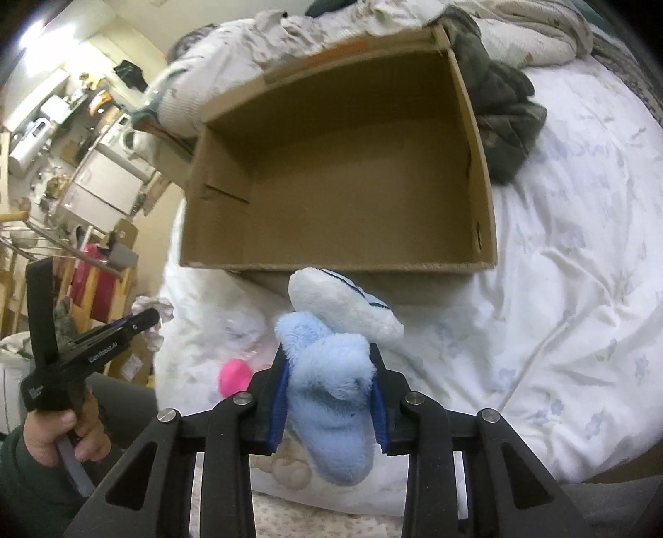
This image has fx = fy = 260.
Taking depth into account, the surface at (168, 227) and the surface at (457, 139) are 69.0 inches apart.
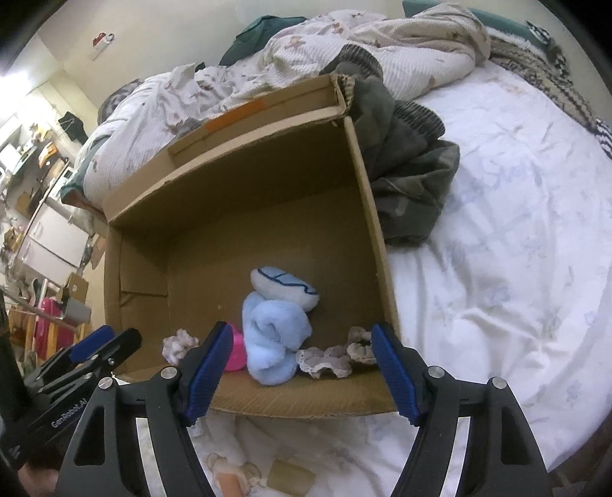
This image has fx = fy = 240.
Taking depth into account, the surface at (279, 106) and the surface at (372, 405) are 13.6 inches apart.
